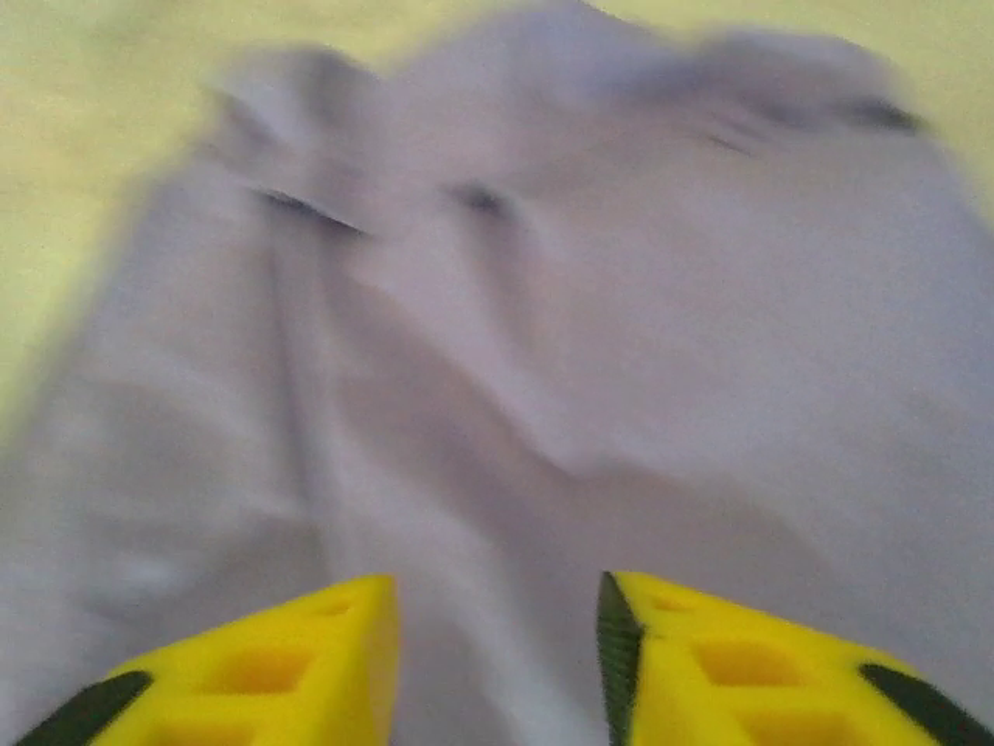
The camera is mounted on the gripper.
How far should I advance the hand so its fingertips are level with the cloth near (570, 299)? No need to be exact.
15 cm
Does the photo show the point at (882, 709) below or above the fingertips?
below
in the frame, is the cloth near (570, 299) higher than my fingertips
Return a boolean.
true
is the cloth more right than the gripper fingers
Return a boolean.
true
